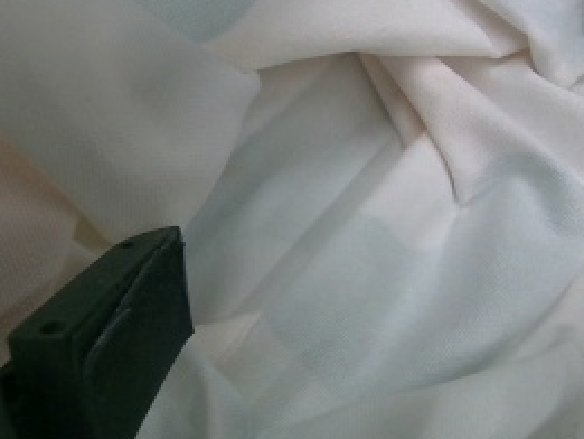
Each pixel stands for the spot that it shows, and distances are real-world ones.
The distance of point (245, 126) from point (139, 45) is about 0.072 m.
The camera is separated from point (365, 27) by 0.159 m.
In the depth comparison of point (408, 256) and point (139, 45), the closer one is point (139, 45).
The distance between the lens and point (502, 281) is 0.148 m.
From the viewpoint of this photo, point (218, 431) is 0.114 m away.
The nearer to the camera, of point (245, 126) and point (495, 379), is point (495, 379).
